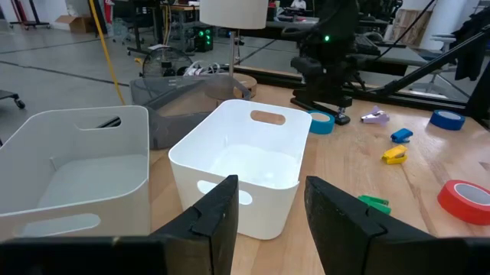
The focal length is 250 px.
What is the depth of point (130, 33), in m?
3.893
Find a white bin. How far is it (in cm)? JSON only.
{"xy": [246, 147], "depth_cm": 42.4}
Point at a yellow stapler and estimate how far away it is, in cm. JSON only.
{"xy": [393, 156], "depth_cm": 40.9}
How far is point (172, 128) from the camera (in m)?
0.394
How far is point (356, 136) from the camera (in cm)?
49.5
